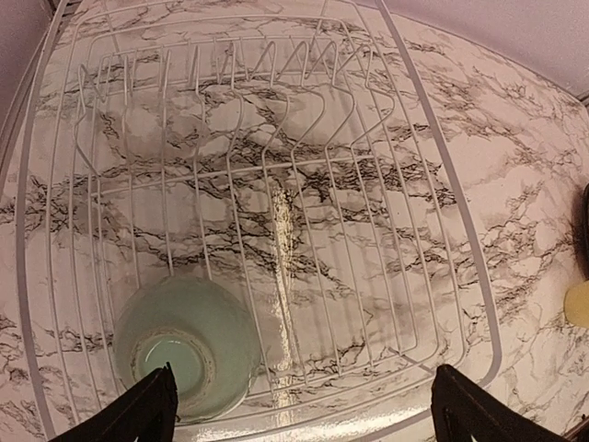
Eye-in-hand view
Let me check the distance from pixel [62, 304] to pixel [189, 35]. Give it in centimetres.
33.7 centimetres
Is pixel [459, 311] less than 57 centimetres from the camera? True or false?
true
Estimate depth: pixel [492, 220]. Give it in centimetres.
35.0 centimetres
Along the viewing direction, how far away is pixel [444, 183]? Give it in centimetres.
34.3 centimetres
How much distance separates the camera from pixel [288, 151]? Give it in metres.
0.309 metres
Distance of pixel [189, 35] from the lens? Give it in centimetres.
32.1 centimetres
